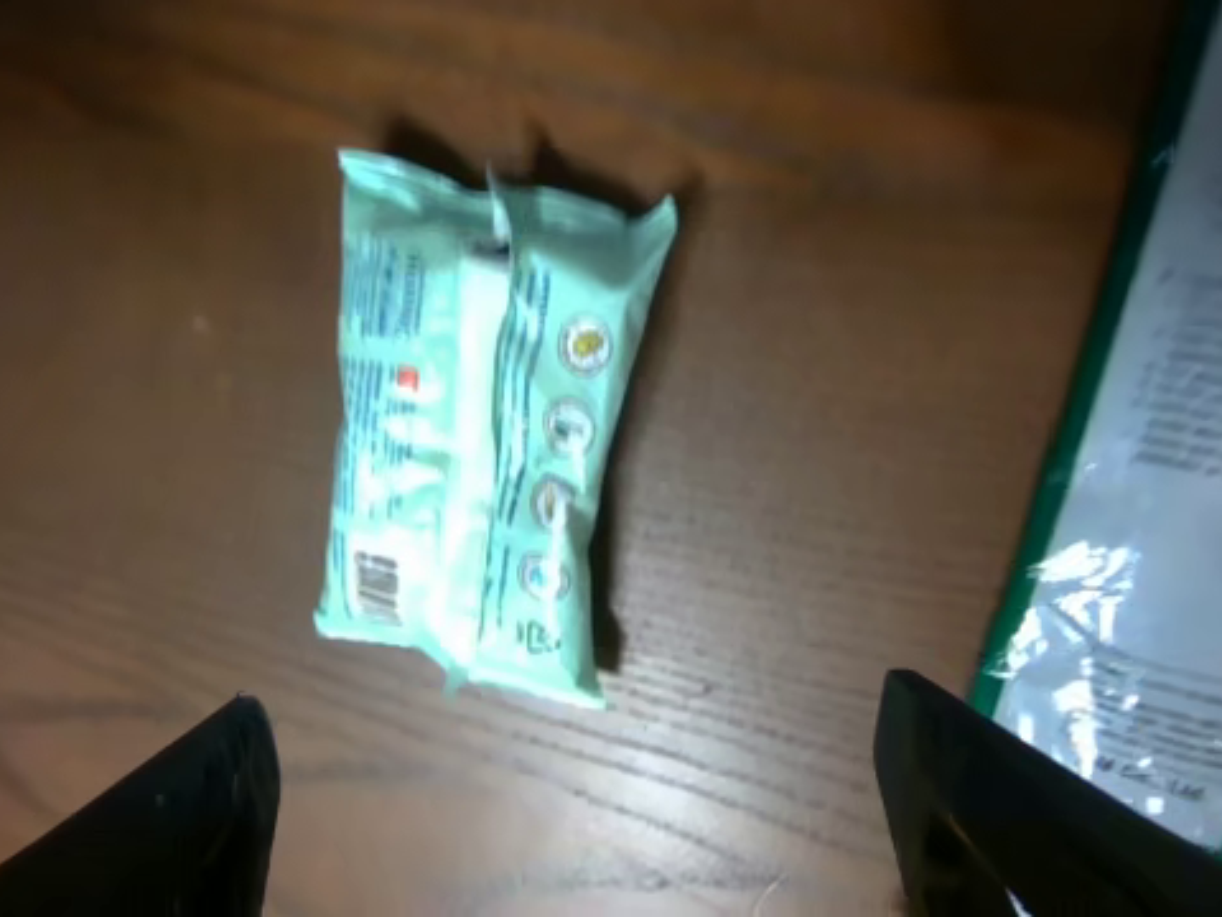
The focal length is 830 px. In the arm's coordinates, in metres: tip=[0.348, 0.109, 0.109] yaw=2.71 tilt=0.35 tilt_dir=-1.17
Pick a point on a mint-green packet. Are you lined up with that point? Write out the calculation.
Mint-green packet: pixel (502, 276)
Where the gripper would land: (682, 505)
Gap right in the image ≈ -0.038 m
Gap up in the image ≈ 0.055 m
Image right, in the arm's axes = (cos(yaw), sin(yaw)) = (cos(2.71), sin(2.71)) = (-0.908, 0.418)
Image up, in the arm's axes = (-sin(yaw), cos(yaw)) = (-0.418, -0.908)
Move = gap right · image right + gap up · image up = -0.038 · (-0.908, 0.418) + 0.055 · (-0.418, -0.908) = (0.012, -0.066) m
Target = tip + move = (0.348, 0.109) + (0.012, -0.066) = (0.360, 0.043) m
Length of the move = √(0.012² + (-0.066)²) = 0.067 m
Lined up (within 0.02 m)? 0.067 ≥ 0.02, so no
